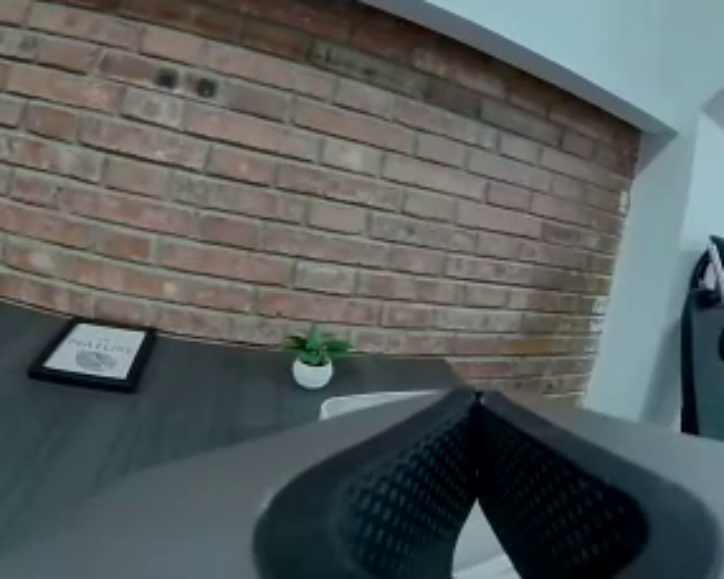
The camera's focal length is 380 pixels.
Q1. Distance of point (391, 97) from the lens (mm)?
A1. 674

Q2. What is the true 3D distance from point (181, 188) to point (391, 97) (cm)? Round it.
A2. 42

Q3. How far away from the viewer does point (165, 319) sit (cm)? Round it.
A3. 71

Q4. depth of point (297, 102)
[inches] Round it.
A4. 26

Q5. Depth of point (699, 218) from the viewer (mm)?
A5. 704

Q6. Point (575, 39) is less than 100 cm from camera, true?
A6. Yes.

